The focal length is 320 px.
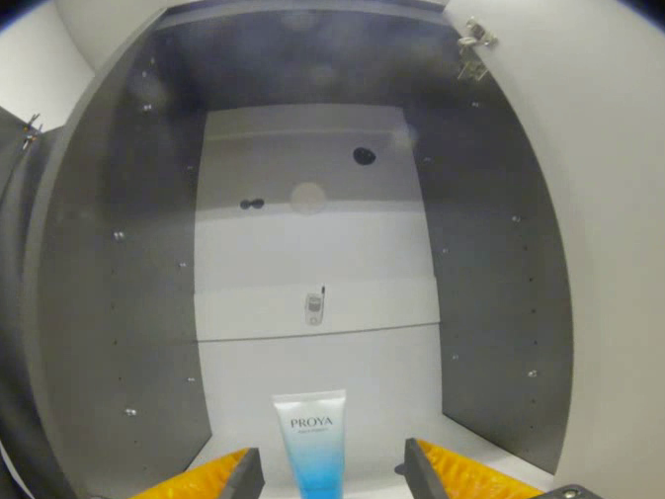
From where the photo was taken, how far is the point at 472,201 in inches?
14.19

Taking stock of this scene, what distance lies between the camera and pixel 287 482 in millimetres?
247

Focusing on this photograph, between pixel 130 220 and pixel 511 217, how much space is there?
379mm

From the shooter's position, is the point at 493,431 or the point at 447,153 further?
the point at 447,153

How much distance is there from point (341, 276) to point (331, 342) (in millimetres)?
114

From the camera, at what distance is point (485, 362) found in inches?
12.75

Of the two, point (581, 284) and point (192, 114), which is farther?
point (192, 114)

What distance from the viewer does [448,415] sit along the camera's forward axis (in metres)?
0.400

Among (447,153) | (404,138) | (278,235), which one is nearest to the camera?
(447,153)

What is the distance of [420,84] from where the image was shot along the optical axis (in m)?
0.466

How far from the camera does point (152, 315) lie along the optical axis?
29.1 centimetres

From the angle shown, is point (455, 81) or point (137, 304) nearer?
point (137, 304)

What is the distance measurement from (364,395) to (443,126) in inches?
18.60

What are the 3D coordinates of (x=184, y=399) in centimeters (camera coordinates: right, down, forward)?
(-18.7, 20.6, 31.9)

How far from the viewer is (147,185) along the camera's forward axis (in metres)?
0.304

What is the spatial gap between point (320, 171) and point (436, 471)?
20.27 inches

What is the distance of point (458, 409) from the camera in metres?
0.372

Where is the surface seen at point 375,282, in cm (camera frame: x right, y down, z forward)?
(6.7, 5.6, 47.8)

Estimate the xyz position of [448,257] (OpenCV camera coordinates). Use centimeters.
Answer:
(16.7, 0.9, 43.5)

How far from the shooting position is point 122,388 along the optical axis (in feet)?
0.638

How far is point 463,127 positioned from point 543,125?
0.166 m

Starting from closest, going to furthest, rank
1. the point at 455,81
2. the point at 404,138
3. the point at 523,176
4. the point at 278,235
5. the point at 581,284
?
the point at 581,284 → the point at 523,176 → the point at 455,81 → the point at 278,235 → the point at 404,138

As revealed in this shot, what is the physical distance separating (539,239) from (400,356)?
0.296 meters
